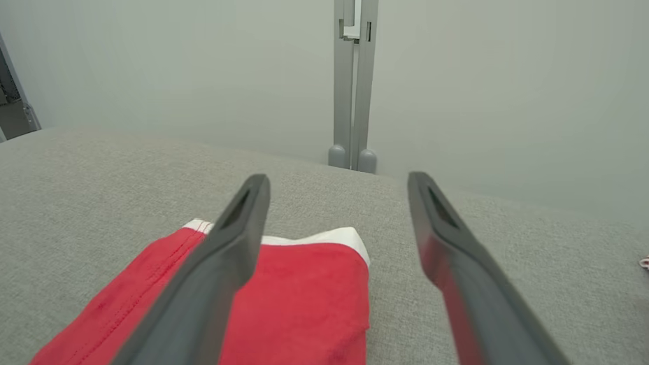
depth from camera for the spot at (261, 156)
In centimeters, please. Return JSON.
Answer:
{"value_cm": 46.9}
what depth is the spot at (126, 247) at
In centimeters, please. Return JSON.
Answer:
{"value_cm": 31.1}
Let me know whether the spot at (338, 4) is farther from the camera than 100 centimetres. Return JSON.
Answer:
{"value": false}
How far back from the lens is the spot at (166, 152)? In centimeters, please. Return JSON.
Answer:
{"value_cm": 46.8}
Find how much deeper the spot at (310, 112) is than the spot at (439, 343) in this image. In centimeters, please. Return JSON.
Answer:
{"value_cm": 50.5}
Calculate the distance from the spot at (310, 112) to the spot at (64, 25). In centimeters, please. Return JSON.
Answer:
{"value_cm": 68.4}
